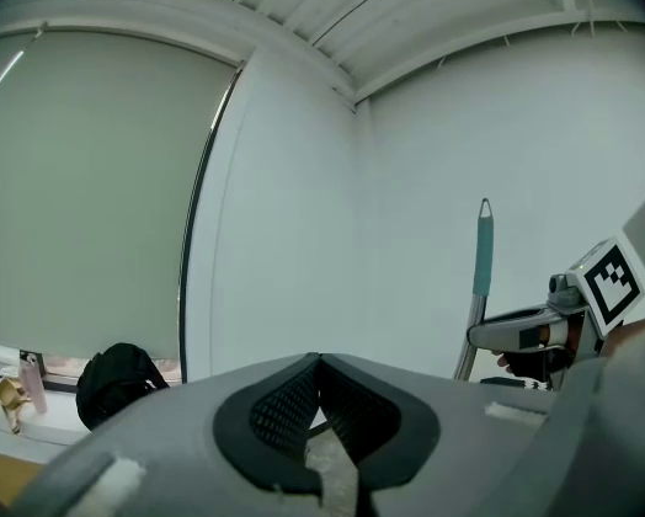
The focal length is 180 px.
[request] Say the depth of the surface at (485, 224). Reply in plain English.
[reply] The surface at (485, 224) is at a depth of 0.179 m.
[request] whether the broom at (483, 260) is farther from the viewer than the surface at (346, 319)
(Y/N)
[reply] N
[request] How far does the surface at (346, 319) sit from the broom at (483, 260)? Reply in plain English.
[reply] The estimated distance from the surface at (346, 319) to the broom at (483, 260) is 1.111 m.
[request] How far away does the surface at (305, 126) sit from the point where this was shot? Reply in plain English.
[reply] The camera is separated from the surface at (305, 126) by 1.066 m.
[request] From this vantage point, how far off is the surface at (257, 198)? Reply in plain English.
[reply] The distance between the camera and the surface at (257, 198) comes out to 0.839 m.
[request] How far off is the surface at (228, 129) from whoever took this picture? Reply in plain English.
[reply] The distance from the camera to the surface at (228, 129) is 0.734 m.
[request] Depth estimate for the surface at (357, 106), please. Reply in plain English.
[reply] The surface at (357, 106) is at a depth of 1.446 m.
